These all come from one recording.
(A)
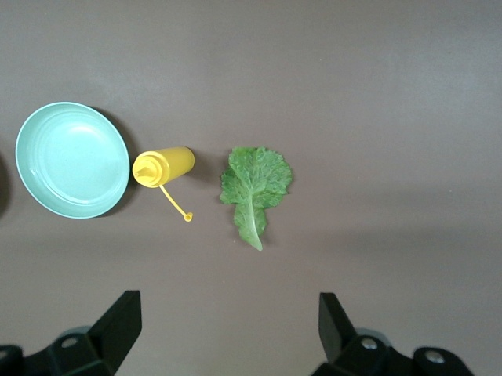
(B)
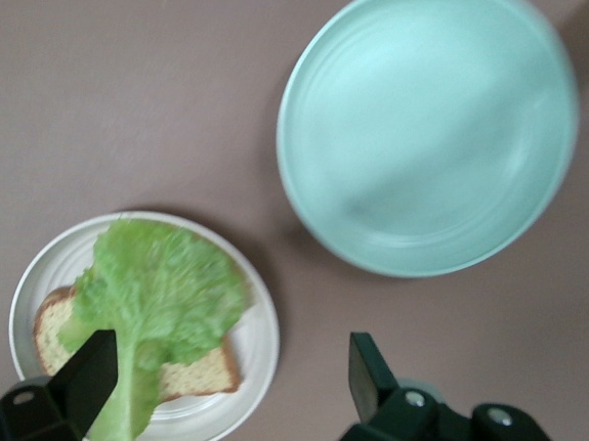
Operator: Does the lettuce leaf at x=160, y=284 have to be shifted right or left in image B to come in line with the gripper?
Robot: right
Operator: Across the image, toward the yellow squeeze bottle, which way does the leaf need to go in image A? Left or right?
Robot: left
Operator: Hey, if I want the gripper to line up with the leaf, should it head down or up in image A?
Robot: up
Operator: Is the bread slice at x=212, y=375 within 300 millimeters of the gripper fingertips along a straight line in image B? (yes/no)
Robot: yes
